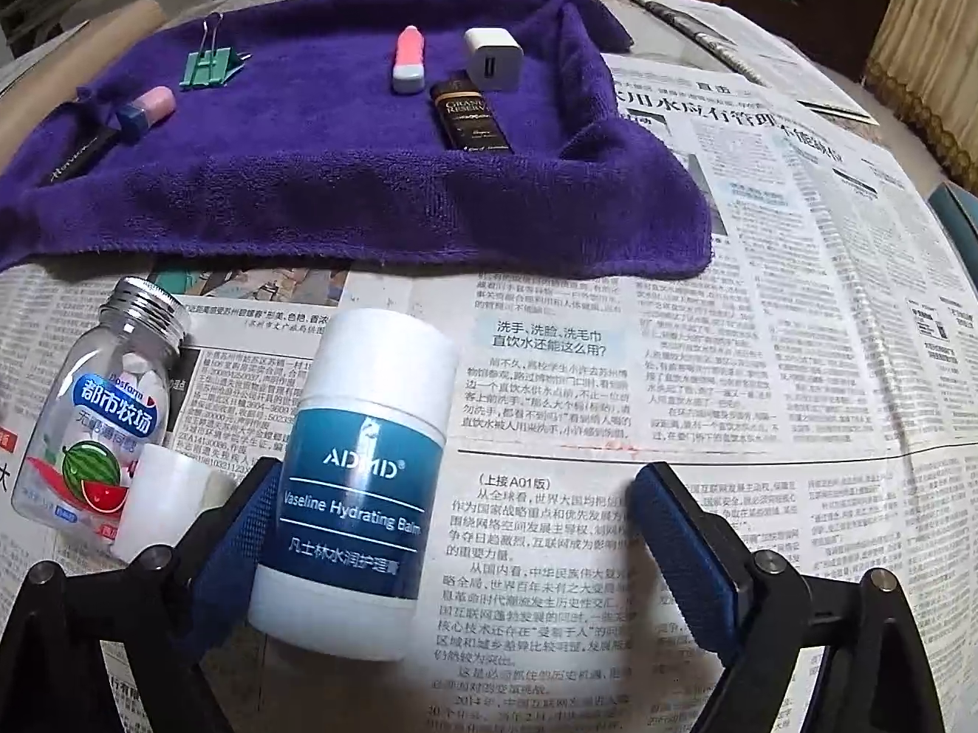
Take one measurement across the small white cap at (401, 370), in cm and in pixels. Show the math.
Real size ≈ 3.2 cm
Edge pixels: (318, 349), (453, 383)
Apparent size = √((453 − 318)² + (383 − 349)²) = 139 px
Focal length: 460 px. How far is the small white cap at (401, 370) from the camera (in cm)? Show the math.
Distance = focal length × real size ÷ apparent size = 460 × 3.2 ÷ 139 = 10.6 cm
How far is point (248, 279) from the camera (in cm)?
14.9
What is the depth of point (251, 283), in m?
0.15
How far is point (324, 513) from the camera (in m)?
0.08
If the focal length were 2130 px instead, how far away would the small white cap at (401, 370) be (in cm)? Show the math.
Distance = focal length × real size ÷ apparent size = 2130 × 3.2 ÷ 139 = 49.0 cm
